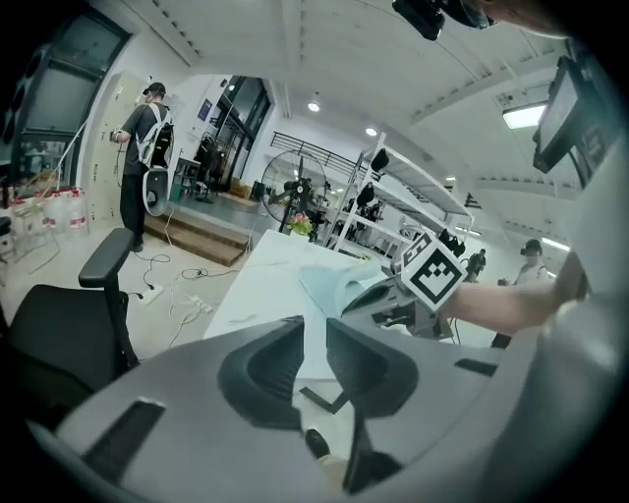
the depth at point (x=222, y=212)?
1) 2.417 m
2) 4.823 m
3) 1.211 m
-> 1
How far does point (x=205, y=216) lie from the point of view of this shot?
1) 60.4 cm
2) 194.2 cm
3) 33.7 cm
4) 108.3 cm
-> 2
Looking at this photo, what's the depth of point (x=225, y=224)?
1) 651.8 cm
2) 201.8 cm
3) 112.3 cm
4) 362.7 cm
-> 2
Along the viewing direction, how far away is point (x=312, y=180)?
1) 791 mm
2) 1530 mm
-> 2
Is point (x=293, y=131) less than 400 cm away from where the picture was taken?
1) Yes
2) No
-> 2
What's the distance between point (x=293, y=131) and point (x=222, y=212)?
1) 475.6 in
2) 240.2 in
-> 2
